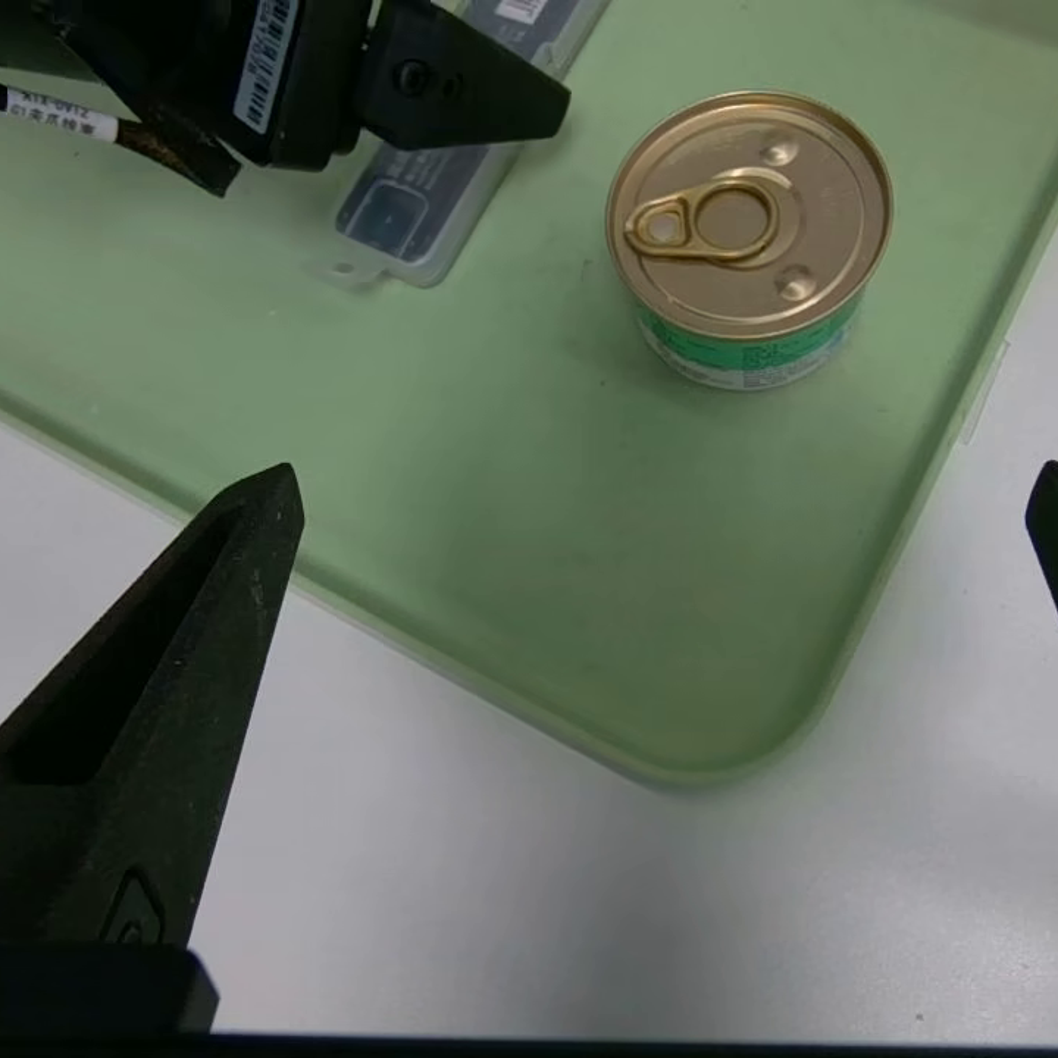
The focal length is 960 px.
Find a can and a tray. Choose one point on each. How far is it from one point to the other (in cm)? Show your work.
Can: pixel (751, 188), depth ≈ 22.6 cm
Tray: pixel (607, 531), depth ≈ 24.7 cm
Offset in the image plane ≈ 8.8 cm
Depth offset = 24.7 − 22.6 = 2.1 cm
Straight-line distance = √(offset in the image plane² + depth offset²) = √(8.8² + 2.1²) = 9.0 cm
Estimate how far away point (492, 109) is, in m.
0.22
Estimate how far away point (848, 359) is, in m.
0.25
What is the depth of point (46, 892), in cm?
6.4
